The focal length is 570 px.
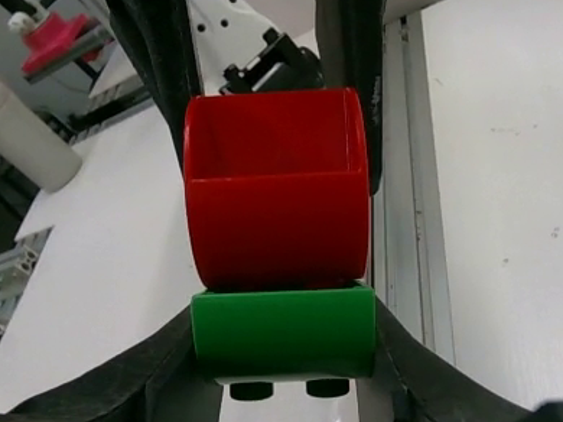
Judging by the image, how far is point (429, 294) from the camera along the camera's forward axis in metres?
0.428

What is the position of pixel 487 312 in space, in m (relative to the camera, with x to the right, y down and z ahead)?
(0.145, 0.072, 0.390)

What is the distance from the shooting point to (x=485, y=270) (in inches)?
16.26

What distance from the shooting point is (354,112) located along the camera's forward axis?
0.120m

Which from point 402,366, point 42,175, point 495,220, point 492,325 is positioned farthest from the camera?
point 42,175

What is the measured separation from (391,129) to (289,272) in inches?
19.16

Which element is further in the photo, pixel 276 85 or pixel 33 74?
pixel 33 74

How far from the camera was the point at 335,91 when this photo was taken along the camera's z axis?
12.3cm

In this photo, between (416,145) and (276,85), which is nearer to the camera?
(276,85)

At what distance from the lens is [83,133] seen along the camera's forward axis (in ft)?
3.447

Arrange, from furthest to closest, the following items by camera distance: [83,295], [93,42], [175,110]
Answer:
[93,42]
[83,295]
[175,110]

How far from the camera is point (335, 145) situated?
11.7cm

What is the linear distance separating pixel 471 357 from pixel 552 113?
23.3 cm

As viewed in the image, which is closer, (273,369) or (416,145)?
(273,369)

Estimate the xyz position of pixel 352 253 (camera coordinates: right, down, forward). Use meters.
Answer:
(0.015, 0.009, 0.115)

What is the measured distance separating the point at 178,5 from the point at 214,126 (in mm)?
27

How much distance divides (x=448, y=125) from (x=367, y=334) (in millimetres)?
469

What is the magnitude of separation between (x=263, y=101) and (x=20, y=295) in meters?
0.755

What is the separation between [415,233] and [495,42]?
24.4cm

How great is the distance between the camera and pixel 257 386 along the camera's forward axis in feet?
0.404

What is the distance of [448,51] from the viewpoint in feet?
2.014

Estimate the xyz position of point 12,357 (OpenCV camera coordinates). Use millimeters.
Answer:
(-322, 176, 688)

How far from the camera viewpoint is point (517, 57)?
21.54 inches
